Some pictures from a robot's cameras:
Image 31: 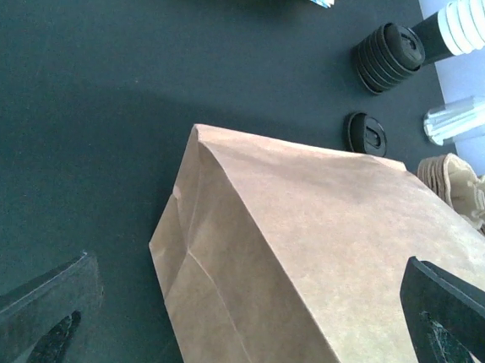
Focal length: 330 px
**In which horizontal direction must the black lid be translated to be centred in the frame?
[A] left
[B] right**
[A]

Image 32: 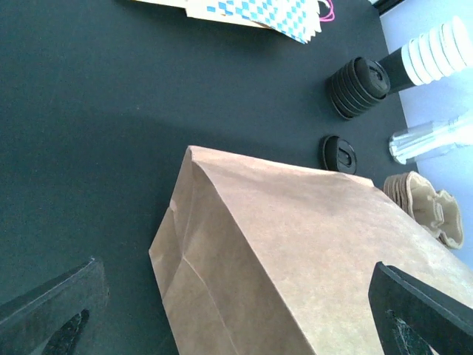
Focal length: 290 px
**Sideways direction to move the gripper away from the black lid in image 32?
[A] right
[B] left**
[B]

